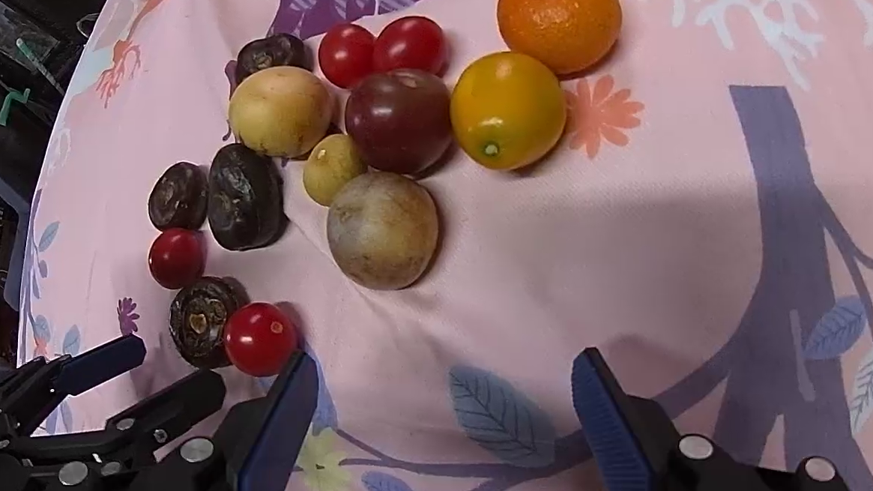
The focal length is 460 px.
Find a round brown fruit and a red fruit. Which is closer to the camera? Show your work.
Round brown fruit: at (384, 228), depth ≈ 14.6 cm
Red fruit: at (176, 252), depth ≈ 20.7 cm
Depths: 14.6 < 20.7
Closer: round brown fruit
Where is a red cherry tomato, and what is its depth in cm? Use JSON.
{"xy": [259, 336], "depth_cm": 16.5}
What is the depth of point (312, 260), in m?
0.189
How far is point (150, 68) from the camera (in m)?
0.308
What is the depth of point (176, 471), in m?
0.065
